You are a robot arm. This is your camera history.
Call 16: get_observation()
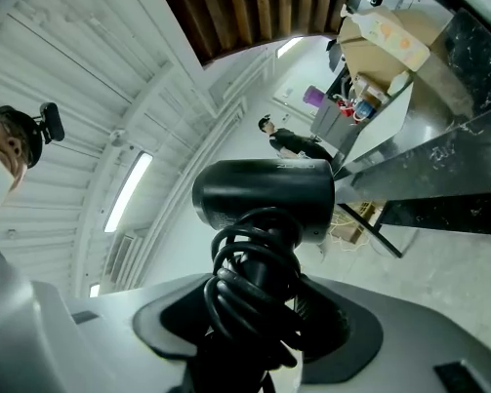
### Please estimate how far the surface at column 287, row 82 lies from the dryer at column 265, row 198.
3.9 m

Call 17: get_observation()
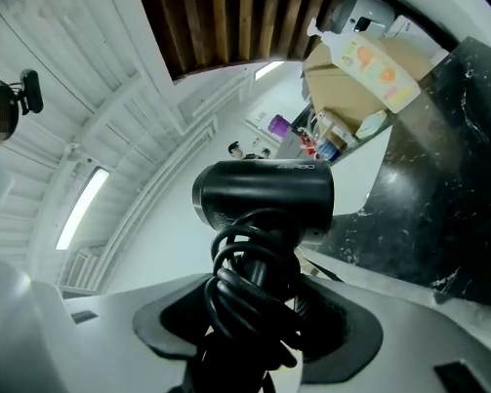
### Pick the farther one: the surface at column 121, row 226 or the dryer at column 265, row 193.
The surface at column 121, row 226

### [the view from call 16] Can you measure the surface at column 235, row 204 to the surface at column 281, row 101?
3.5 m

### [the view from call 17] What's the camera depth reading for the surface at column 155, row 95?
1.5 m

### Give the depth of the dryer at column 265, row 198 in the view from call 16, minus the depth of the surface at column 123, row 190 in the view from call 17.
-2.0 m

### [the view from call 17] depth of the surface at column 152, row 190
2.3 m

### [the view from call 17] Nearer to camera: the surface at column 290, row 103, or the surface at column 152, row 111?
The surface at column 152, row 111

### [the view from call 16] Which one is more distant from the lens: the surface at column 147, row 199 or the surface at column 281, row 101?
The surface at column 281, row 101

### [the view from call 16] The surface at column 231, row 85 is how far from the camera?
2.2 m

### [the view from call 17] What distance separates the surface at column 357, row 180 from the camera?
0.3 m

